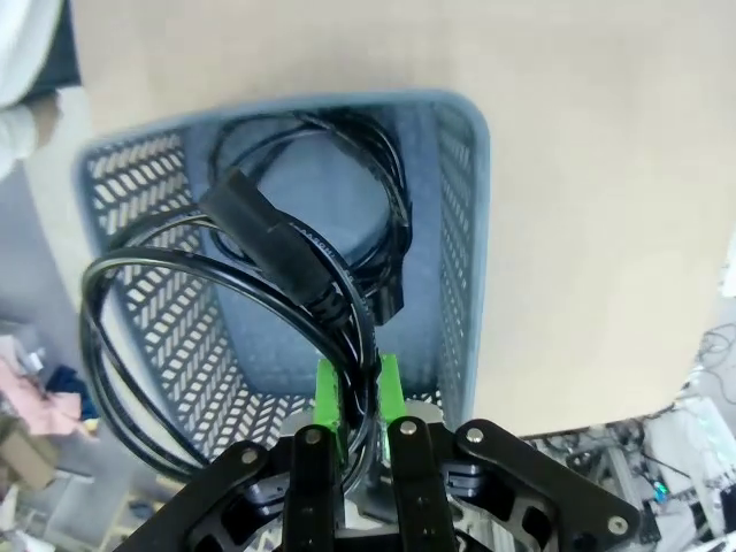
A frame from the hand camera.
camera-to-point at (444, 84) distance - 11 inches
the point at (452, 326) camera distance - 11 inches
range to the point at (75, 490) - 93 inches
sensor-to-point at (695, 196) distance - 11 inches
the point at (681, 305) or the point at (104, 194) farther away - the point at (681, 305)
